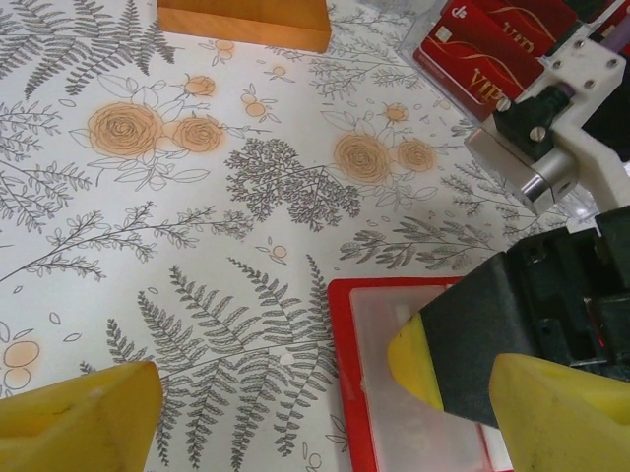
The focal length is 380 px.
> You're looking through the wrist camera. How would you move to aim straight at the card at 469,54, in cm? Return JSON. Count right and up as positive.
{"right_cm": 11.3, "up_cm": 7.0}
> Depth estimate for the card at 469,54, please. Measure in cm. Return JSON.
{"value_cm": 29.2}
